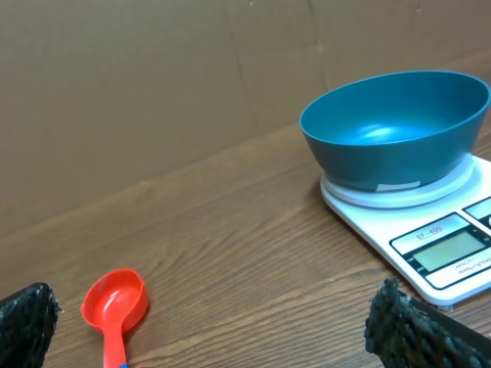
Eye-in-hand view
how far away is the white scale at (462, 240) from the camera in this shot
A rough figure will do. approx. 26 centimeters
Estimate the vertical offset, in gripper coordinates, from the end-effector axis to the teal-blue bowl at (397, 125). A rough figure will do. down: 4 centimeters
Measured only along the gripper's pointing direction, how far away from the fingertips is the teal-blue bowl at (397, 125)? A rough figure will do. approx. 31 centimeters
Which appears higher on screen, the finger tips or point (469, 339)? the finger tips
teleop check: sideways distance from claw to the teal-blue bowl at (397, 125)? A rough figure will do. right: 21 centimeters
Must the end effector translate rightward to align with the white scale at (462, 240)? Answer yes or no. yes
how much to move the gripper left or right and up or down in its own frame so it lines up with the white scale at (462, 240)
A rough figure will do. right: 20 centimeters, down: 8 centimeters
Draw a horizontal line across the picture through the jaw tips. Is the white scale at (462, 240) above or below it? above
